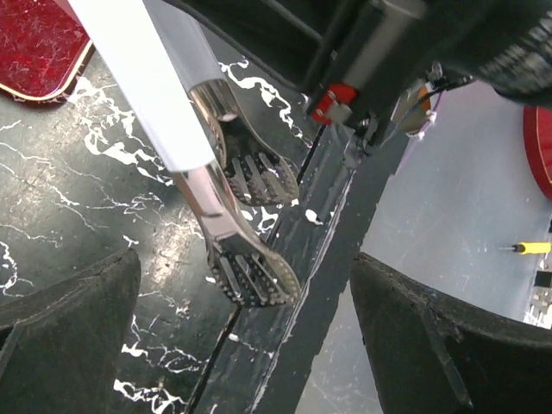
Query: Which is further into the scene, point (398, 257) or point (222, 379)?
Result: point (398, 257)
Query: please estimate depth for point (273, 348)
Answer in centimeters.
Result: 42.5
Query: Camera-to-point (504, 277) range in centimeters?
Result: 64.2
